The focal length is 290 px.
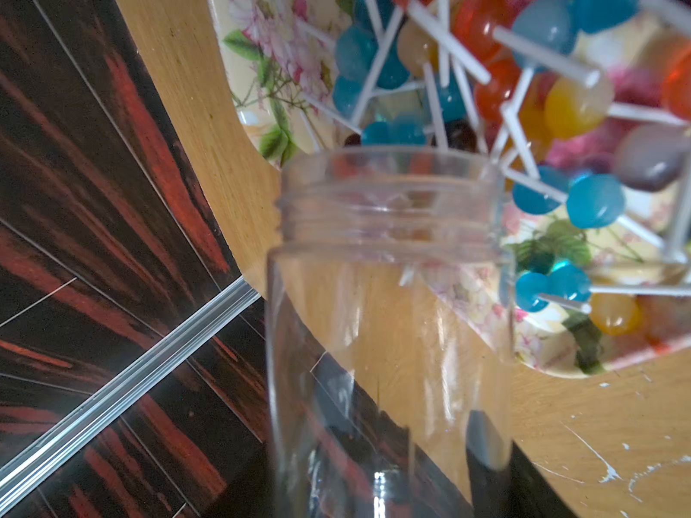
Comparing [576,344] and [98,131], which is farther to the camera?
[98,131]

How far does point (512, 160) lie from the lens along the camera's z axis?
0.08m

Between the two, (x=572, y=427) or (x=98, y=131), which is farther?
(x=98, y=131)

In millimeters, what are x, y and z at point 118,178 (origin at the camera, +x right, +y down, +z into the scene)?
(-218, -73, 317)

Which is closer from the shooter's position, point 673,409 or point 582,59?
point 582,59

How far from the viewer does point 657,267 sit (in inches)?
3.01

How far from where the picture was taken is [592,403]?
133 millimetres

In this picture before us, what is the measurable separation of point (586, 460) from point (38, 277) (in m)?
0.47

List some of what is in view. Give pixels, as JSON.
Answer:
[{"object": "empty clear jar", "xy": [389, 313]}]

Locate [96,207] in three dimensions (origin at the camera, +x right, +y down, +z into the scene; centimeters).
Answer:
(-23.8, -4.6, 31.7)

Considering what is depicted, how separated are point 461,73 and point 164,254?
0.42m

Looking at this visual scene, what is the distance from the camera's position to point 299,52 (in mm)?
124

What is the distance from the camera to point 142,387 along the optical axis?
52.0cm

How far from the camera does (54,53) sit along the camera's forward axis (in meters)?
0.24

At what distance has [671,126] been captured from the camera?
0.191ft

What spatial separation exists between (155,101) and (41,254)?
0.552 ft

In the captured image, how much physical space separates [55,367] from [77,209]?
0.20 m

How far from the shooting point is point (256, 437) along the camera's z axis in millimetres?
513
